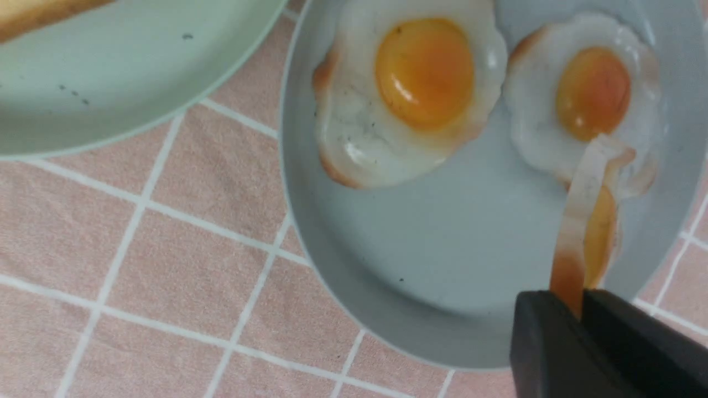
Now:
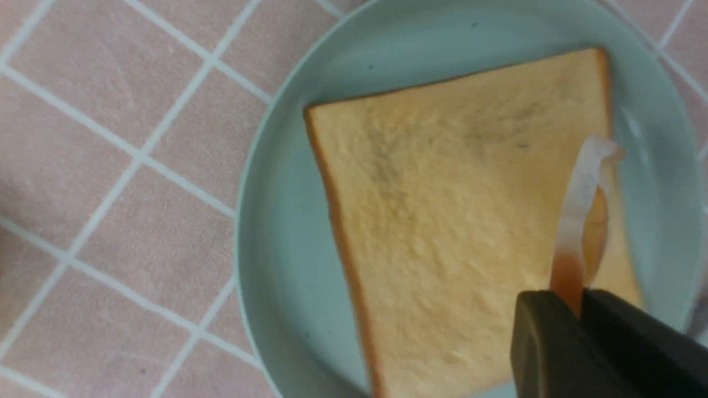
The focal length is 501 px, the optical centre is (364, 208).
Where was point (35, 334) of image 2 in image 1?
out of view
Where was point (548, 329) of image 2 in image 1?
on the gripper
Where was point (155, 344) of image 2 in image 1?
out of view
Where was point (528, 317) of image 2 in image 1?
on the gripper
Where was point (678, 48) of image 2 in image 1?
out of view
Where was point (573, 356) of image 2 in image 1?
on the gripper
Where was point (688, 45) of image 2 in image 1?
out of view
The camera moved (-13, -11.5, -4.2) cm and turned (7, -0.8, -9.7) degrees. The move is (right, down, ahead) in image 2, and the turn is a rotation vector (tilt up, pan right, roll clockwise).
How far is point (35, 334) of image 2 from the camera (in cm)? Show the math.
Match in image 1: out of view, so can't triangulate
Estimated depth ≈ 15.9 cm
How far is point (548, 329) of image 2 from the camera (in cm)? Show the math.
Match in image 1: it moves with the camera, so can't triangulate
Estimated depth ≈ 9.1 cm
